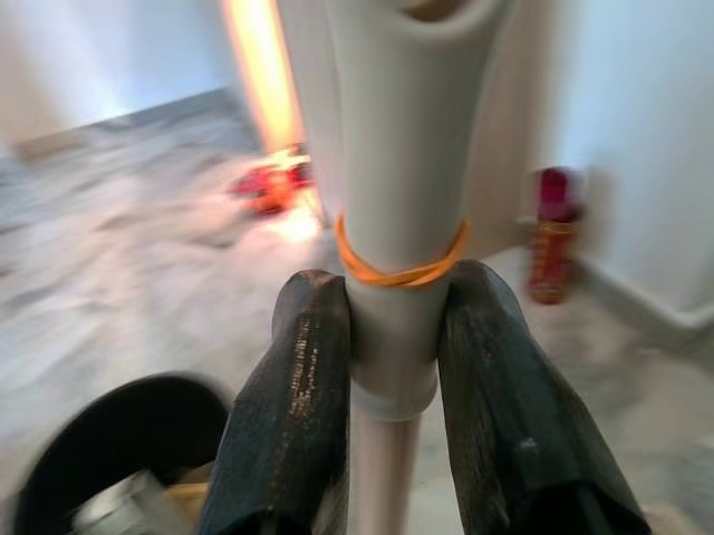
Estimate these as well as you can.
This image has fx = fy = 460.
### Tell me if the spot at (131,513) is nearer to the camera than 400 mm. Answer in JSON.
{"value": false}

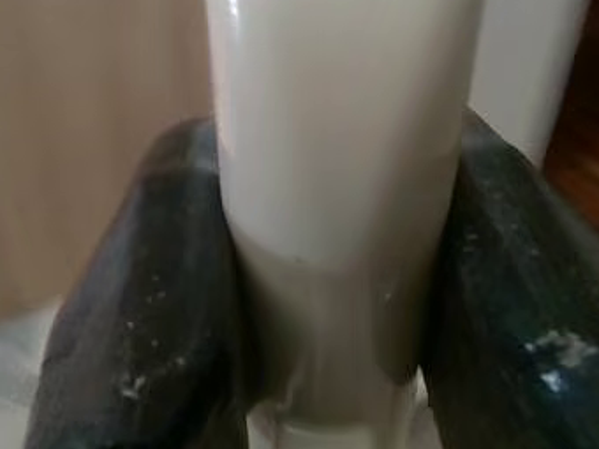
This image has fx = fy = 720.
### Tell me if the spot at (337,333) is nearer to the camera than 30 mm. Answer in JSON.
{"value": false}

